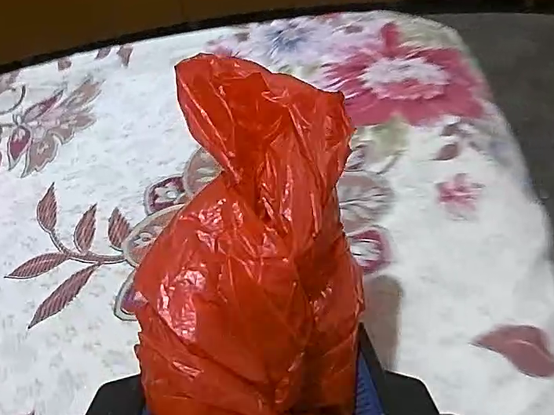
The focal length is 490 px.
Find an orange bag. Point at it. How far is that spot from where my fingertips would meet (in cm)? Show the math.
Where the fingertips would meet: pixel (266, 350), depth: about 12.9 cm
Orange bag: pixel (256, 336), depth: about 8.9 cm
Forward = object depth - fingertip depth = 8.9 - 12.9 = -4.0 cm
Right of the fingertips: about -0.2 cm
Down from the fingertips: about -1.4 cm
Total distance = sqrt(forward^2 + right^2 + down^2) = sqrt((-4.0)^2 + (-0.2)^2 + (-1.4)^2) = 4.2 cm
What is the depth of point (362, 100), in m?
0.28
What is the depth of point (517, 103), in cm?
106.8
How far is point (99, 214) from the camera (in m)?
0.25
